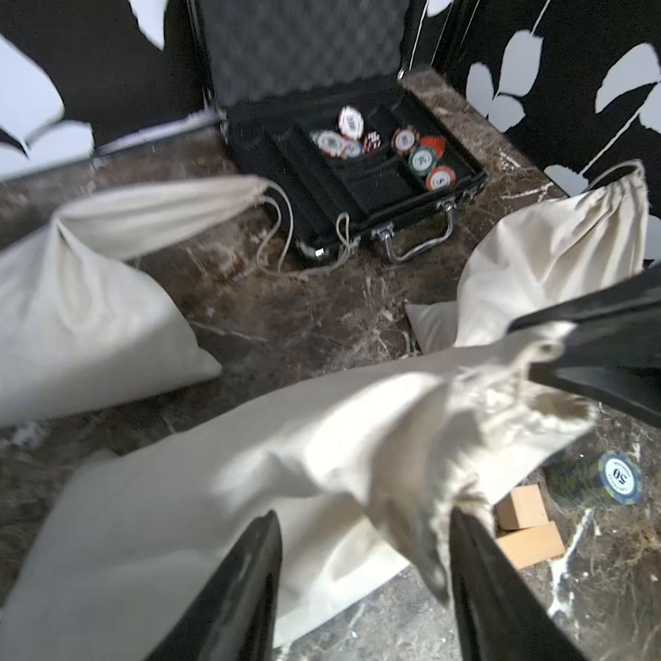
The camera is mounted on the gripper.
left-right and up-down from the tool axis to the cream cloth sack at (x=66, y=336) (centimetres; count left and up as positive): [+18.2, -2.2]
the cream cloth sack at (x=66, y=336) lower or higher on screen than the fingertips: higher
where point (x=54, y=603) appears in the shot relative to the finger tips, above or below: below
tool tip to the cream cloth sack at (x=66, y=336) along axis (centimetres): 13.7
